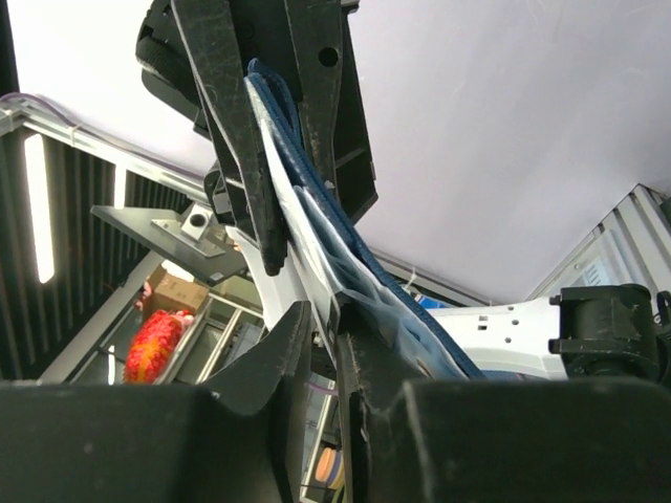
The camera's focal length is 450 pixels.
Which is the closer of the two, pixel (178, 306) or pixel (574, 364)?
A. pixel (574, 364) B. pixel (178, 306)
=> A
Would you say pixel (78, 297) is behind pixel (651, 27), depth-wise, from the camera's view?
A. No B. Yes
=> B
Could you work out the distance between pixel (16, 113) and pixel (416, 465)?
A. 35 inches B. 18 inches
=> A
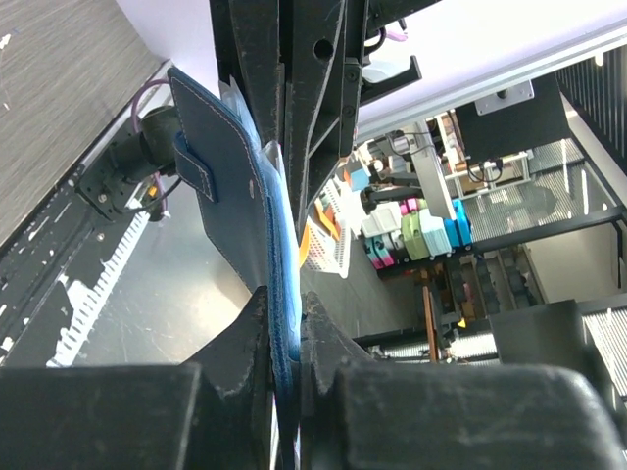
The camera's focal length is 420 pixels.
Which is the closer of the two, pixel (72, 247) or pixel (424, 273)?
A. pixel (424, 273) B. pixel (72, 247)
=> B
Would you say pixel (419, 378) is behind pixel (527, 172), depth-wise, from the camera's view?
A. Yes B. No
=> B
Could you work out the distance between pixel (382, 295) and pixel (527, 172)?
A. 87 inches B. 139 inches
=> A
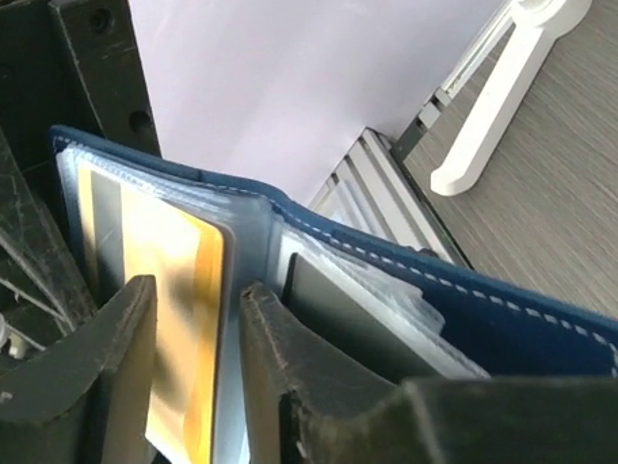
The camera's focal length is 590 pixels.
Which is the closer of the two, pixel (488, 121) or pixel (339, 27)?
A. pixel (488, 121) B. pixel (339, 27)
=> A
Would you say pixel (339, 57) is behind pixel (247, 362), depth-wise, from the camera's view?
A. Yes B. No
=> A
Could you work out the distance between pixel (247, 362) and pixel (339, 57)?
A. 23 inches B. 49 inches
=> A
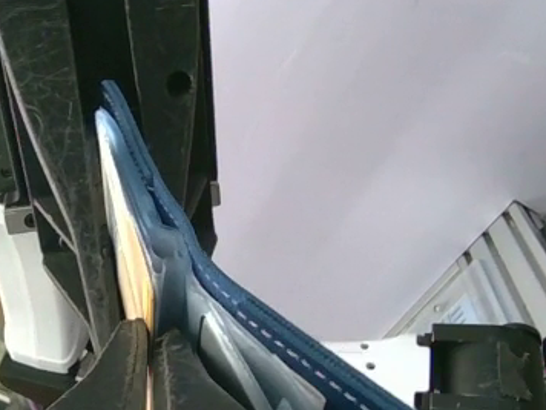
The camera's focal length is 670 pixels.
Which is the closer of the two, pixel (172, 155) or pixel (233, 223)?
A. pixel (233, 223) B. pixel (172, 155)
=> B
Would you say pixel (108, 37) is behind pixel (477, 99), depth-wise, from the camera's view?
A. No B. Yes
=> A
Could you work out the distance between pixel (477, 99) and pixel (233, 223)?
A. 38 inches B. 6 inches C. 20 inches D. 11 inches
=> D
